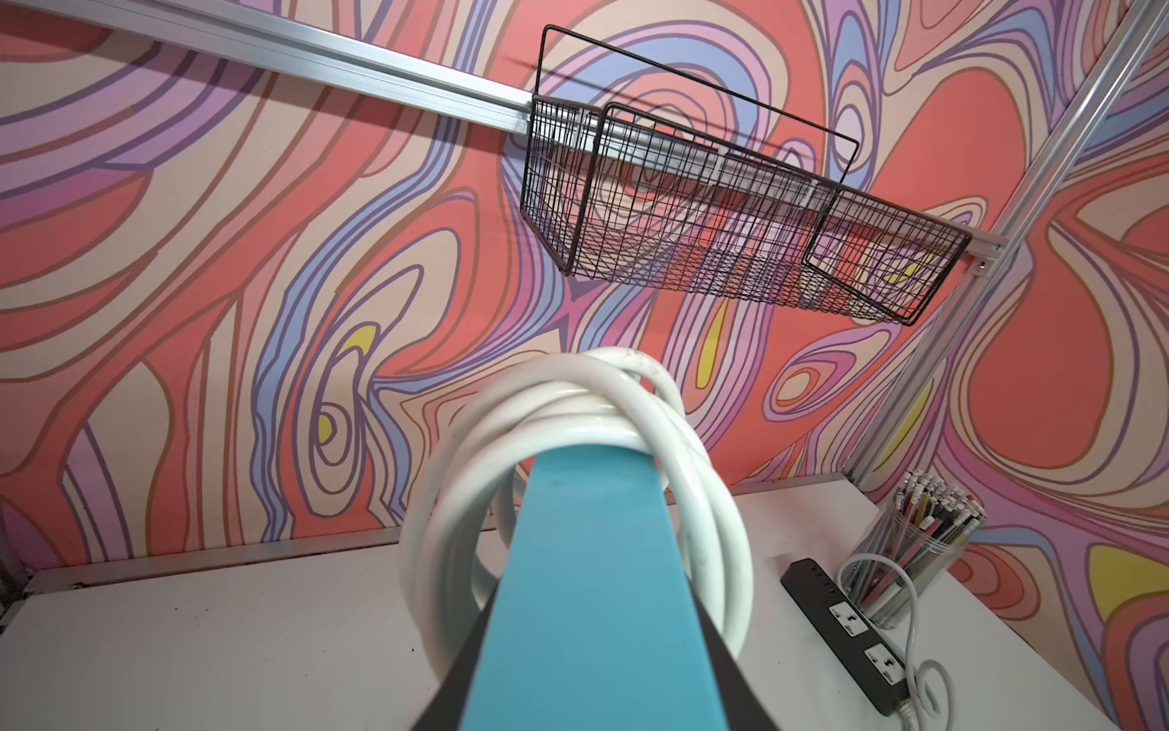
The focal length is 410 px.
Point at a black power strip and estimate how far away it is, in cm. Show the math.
Position in the image: (842, 632)
Edge pixels: (830, 648), (867, 620)
Size in the image = √((867 - 830)² + (648 - 620)²) = 46 px
True size ≈ 5.9 cm
Distance from the camera = focal length × true size / size in the image = 410 × 5.9 / 46 = 52.6 cm
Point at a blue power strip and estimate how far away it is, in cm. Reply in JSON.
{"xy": [595, 570], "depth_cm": 7.1}
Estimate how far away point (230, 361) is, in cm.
36.3
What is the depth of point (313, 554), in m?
0.455
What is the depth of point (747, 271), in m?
0.518
